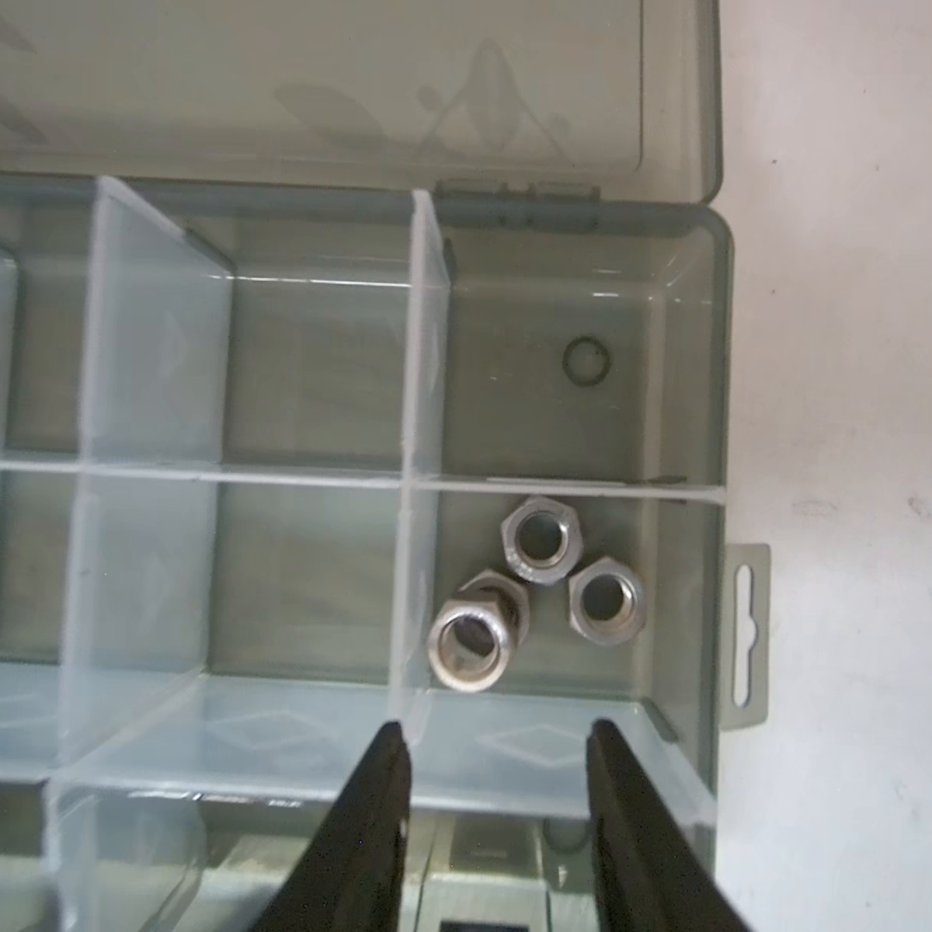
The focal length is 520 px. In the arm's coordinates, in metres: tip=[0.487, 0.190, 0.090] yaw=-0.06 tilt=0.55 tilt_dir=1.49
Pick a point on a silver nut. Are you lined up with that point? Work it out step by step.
Silver nut: at (544, 526)
Going straight down, the gripper lands at: (487, 673)
Error right in the picture ~ 0.018 m
Error up in the picture ~ 0.038 m
Picture right, in the arm's axes = (cos(yaw), sin(yaw)) = (cos(-0.06), sin(-0.06)) = (0.998, -0.060)
Picture up, in the arm's axes = (-sin(yaw), cos(yaw)) = (0.060, 0.998)
Move = error right * picture right + error up * picture up = 0.018 * (0.998, -0.060) + 0.038 * (0.060, 0.998) = (0.020, 0.037) m
Goal = tip + move = (0.487, 0.190) + (0.020, 0.037) = (0.507, 0.227) m
Distance to move = sqrt(0.020**2 + 0.037**2) = 0.042 m
Lined up (within 0.02 m)? 0.042 >= 0.02, so no
